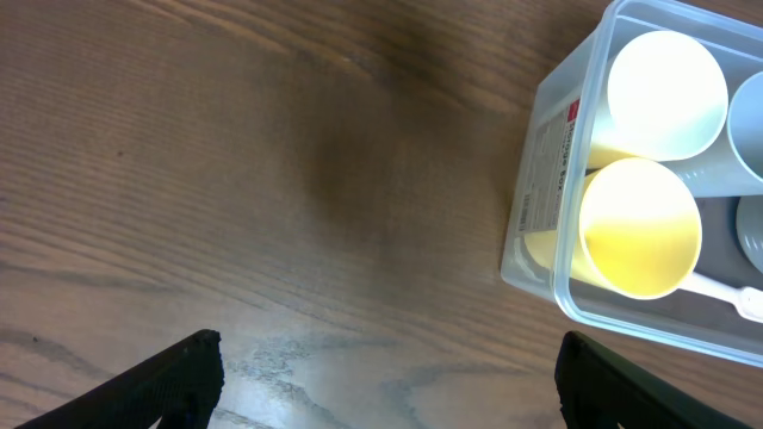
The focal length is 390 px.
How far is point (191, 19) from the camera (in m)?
0.28
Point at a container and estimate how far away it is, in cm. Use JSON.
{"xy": [687, 321], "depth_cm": 30.9}
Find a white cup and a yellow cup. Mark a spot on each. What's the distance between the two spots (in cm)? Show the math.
White cup: at (663, 101), depth ≈ 22.3 cm
Yellow cup: at (639, 228), depth ≈ 24.1 cm
Offset across the image ≈ 7.4 cm
Depth offset = 24.1 − 22.3 = 1.8 cm
Straight-line distance = √(offset across the image² + depth offset²) = √(7.4² + 1.8²) = 7.6 cm
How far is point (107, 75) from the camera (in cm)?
26.5
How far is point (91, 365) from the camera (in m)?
0.25
